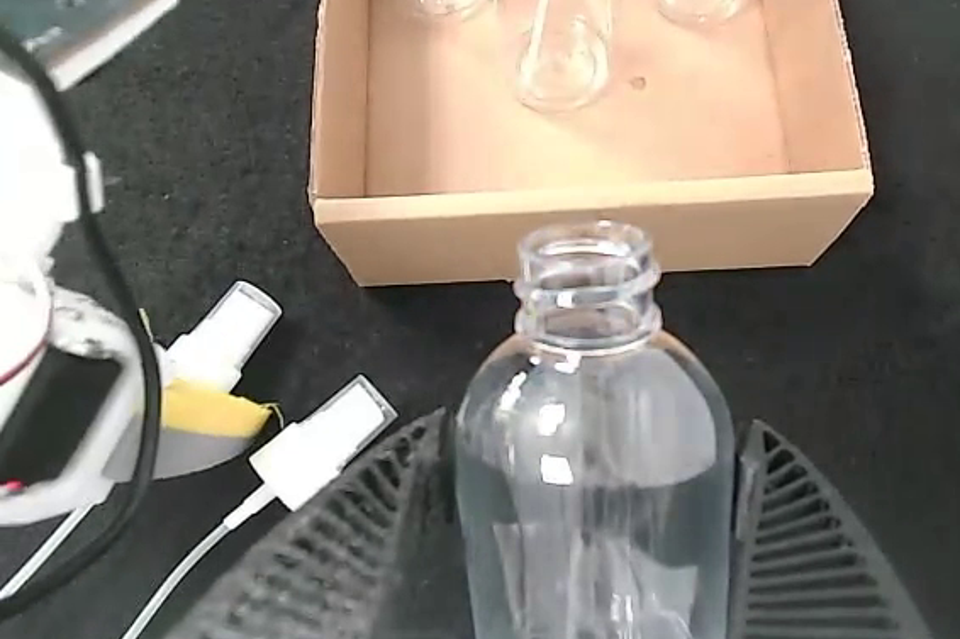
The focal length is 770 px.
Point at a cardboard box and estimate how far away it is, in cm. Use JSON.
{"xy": [721, 141], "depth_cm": 28.5}
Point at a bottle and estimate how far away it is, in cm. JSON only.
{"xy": [597, 438], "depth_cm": 11.1}
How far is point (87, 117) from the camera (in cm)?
30.1
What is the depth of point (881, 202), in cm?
27.1
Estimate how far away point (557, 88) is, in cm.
29.7
